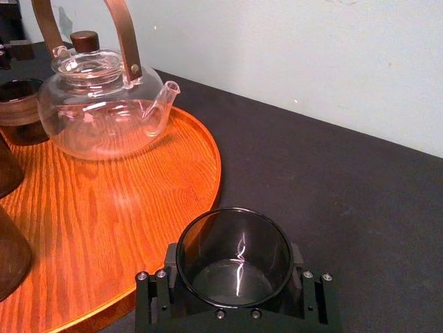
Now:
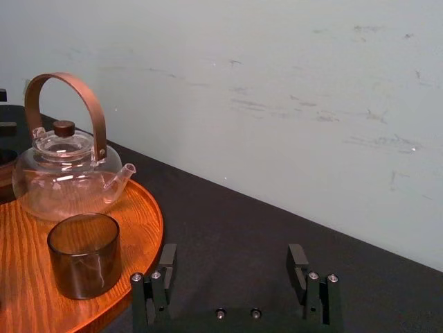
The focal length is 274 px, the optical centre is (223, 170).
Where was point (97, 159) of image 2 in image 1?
[129, 78]
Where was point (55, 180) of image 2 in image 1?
[84, 109]
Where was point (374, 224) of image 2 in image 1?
out of view
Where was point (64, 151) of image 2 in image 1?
[90, 71]
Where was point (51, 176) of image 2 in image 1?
[79, 104]
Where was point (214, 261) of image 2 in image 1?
[291, 207]
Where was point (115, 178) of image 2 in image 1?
[156, 104]
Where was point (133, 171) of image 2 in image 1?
[177, 90]
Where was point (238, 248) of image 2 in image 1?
[322, 191]
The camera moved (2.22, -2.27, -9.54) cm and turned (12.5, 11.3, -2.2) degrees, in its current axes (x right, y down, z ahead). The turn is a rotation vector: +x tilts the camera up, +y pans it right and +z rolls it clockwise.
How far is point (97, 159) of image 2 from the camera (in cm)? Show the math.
Same point in image 1: (129, 78)
Lens distortion: small
With the camera's turn undone = (129, 78) rotated by (-12.5, -11.3, 2.2) degrees = (73, 131)
Disparity in y = 131 - 159 = -28 px
Pixels from centre = 131 - 170 = -39 px
Depth = (focal length * move down - pixels from centre * move ahead) / disparity = (274 * (-2.27) - (-39) * (-9.54)) / (-28) = (-621.98 - 372.06) / (-28) = -994.04 / (-28) = 35.5 cm
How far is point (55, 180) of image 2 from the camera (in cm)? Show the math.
Same point in image 1: (84, 109)
Lens distortion: small
With the camera's turn undone = (84, 109) rotated by (-12.5, -11.3, 2.2) degrees = (14, 159)
Disparity in x = 14 - 55 = -41 px
Pixels from centre = 14 - 223 = -209 px
Depth = (focal length * move right - pixels from centre * move ahead) / disparity = (274 * 2.22 - (-209) * (-9.54)) / (-41) = (608.28 - 1993.86) / (-41) = -1385.58 / (-41) = 33.8 cm
